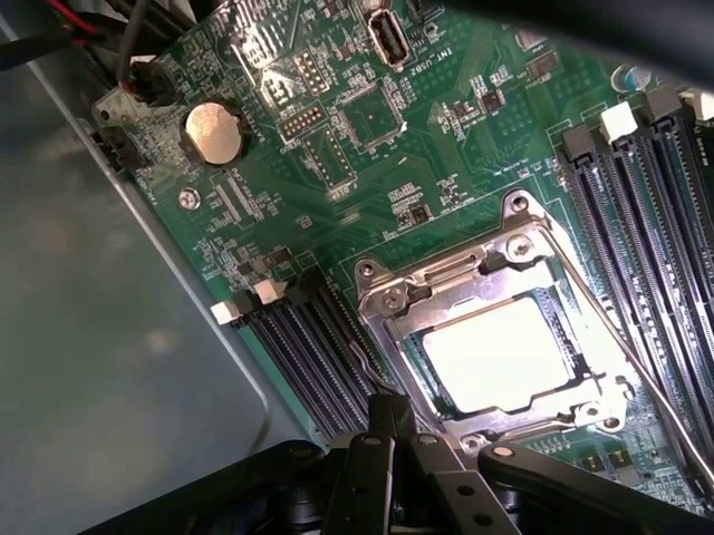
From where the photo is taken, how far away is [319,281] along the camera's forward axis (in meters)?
0.16

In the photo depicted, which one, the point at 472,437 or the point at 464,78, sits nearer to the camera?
the point at 464,78

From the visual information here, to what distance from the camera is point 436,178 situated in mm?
143

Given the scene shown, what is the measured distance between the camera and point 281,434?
187 millimetres

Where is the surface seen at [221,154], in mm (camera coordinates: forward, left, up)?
(148, 46, 40)

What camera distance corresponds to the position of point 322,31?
0.13 meters

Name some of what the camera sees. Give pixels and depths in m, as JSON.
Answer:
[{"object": "cpu", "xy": [500, 354], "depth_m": 0.156}, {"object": "coin battery", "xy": [212, 134], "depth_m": 0.146}, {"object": "green motherboard", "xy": [368, 167], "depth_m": 0.146}]

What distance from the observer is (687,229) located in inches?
5.18

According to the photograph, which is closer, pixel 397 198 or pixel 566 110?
pixel 566 110

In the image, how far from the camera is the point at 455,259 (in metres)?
0.15

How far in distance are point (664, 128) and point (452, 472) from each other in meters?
0.10

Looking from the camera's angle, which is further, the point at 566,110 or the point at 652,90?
the point at 566,110

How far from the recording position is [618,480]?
0.578ft

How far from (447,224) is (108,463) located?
0.12m

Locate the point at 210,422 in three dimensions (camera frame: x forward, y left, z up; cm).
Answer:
(15.5, 5.2, -5.3)

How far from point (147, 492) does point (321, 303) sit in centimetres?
8.1

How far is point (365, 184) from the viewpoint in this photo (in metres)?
0.15

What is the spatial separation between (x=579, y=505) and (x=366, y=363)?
0.337ft
